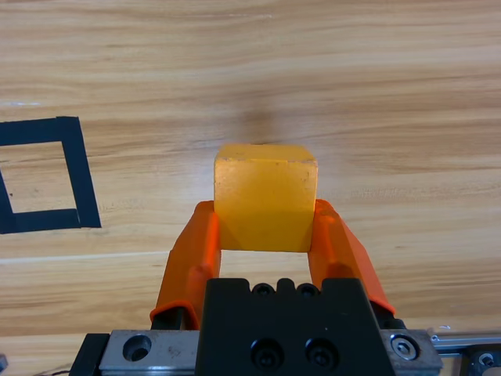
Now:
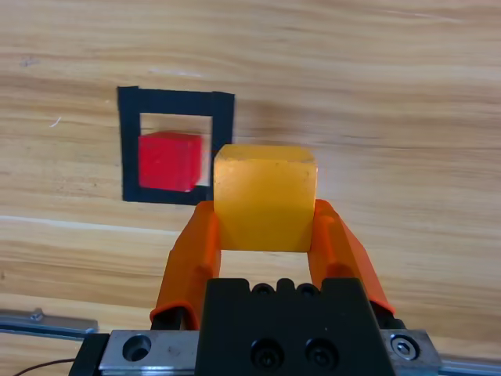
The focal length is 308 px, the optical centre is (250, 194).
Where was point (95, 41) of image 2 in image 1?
out of view
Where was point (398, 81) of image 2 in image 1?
[229, 81]
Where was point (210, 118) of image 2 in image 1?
[60, 143]
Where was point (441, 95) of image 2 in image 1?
[274, 89]
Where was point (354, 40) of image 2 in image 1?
[177, 48]
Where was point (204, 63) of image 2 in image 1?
[41, 91]
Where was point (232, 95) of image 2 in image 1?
[76, 118]
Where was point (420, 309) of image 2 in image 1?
hidden
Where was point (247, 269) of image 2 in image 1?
[135, 282]
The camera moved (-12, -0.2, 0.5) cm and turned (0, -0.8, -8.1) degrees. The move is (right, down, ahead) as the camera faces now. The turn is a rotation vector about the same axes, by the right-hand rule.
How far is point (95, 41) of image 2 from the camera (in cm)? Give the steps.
In image 1: out of view, so can't triangulate
Depth by eye ≈ 25.2 cm
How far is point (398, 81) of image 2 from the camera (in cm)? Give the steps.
In image 1: (229, 81)
Lens distortion: small
With the camera's turn undone = (229, 81) rotated by (0, 0.8, 8.1) degrees = (249, 80)
Disparity in x = 249 - 398 = -149 px
Pixels from centre = 249 - 250 = -1 px
Depth = (focal length * move right - pixels from centre * move ahead) / disparity = (308 * (-12) - (-1) * 0.5) / (-149) = (-3696 - (-0.5)) / (-149) = -3695.5 / (-149) = 24.8 cm
